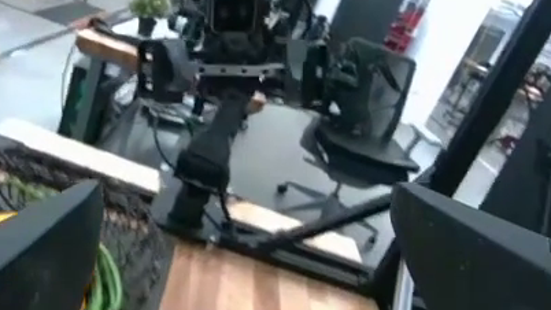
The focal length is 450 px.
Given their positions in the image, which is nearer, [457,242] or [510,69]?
[457,242]

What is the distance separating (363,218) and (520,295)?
27.28 inches

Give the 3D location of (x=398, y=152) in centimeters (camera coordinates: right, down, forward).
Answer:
(69.4, -1.7, 267.6)

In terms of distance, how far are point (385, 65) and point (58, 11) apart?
3813 millimetres

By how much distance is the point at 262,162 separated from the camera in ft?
11.001

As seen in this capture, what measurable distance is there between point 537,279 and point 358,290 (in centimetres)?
77.8

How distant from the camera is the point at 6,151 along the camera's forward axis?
70.6 cm

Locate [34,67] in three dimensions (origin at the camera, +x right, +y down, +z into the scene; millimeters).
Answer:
(-1860, -669, 3181)

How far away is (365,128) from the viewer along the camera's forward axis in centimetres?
267.4

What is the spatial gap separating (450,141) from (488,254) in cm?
67.9

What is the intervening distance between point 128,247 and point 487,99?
550 mm

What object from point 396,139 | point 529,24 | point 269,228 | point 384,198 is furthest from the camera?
point 396,139

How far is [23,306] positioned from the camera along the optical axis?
0.218 feet

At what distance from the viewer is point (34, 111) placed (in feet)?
8.577

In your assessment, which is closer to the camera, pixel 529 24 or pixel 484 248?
pixel 484 248

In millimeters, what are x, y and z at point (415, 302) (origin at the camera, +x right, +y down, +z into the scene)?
(237, 253, 818)

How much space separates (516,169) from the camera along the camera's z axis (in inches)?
130.91

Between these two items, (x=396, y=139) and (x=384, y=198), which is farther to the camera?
(x=396, y=139)

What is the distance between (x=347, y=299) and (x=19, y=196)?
1.812ft

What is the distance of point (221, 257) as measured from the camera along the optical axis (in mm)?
748

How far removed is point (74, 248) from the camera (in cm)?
8.4

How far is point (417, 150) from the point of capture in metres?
2.759

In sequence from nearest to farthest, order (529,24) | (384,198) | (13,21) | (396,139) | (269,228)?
1. (529,24)
2. (384,198)
3. (269,228)
4. (396,139)
5. (13,21)
